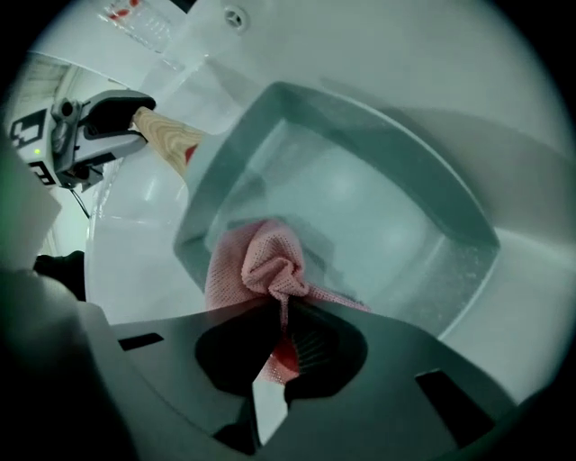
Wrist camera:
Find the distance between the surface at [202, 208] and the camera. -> Roughly 107 millimeters from the viewpoint.
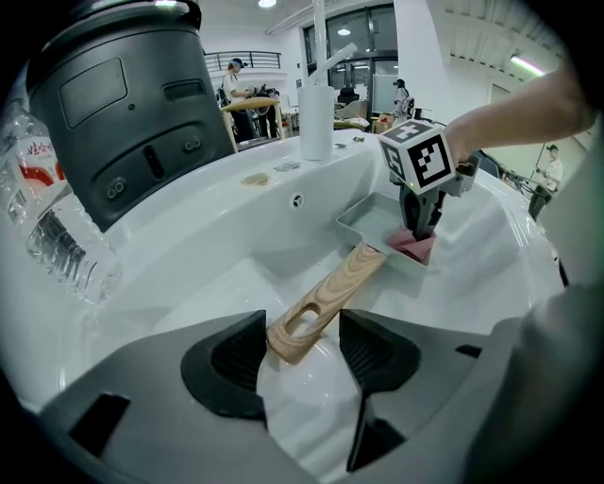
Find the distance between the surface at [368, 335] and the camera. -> Roughly 60 millimeters from the viewpoint.
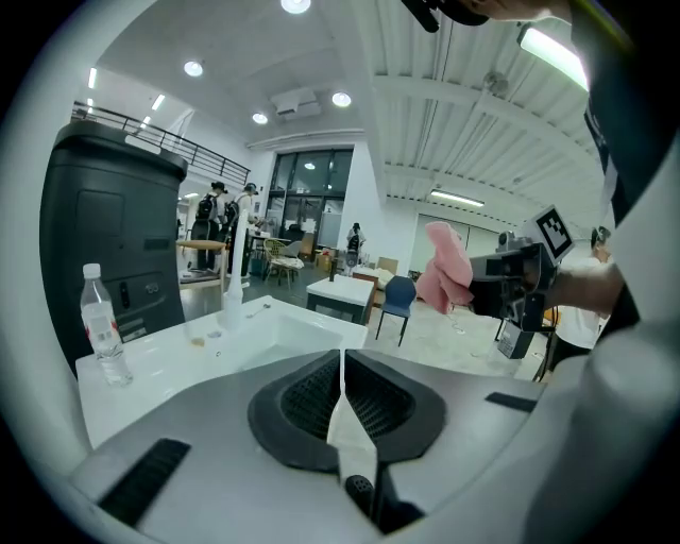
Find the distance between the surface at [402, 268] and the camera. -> Roughly 4890 millimeters from the viewpoint.
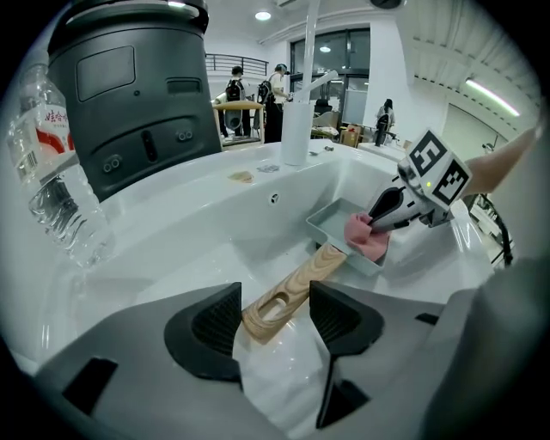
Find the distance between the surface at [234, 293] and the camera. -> Roughly 78 millimeters from the viewpoint.
